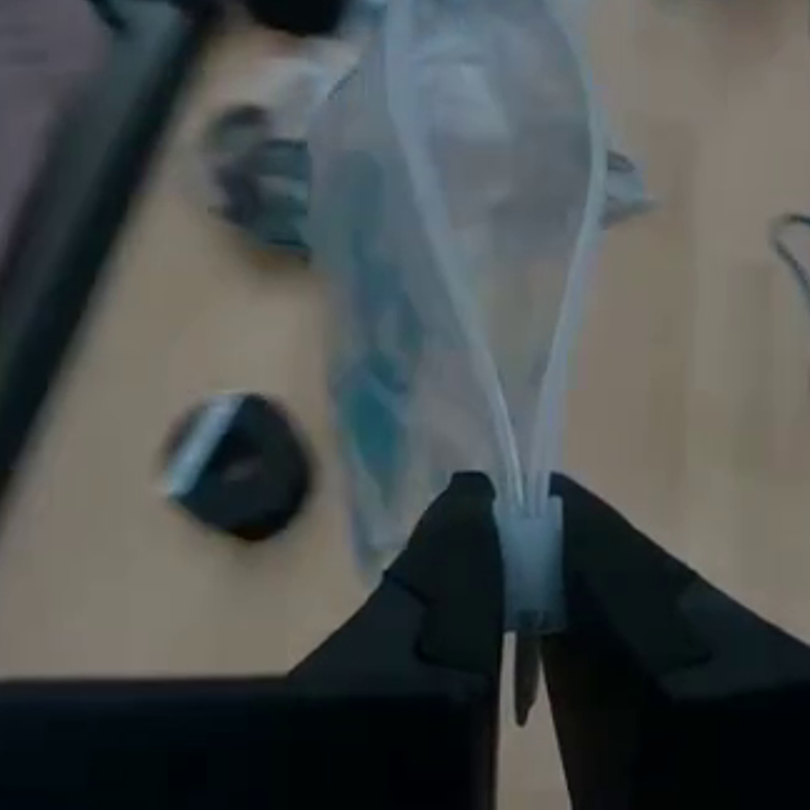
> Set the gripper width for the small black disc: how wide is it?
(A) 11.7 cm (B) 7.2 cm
(B)
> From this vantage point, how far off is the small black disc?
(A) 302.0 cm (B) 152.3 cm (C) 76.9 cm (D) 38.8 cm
(D)
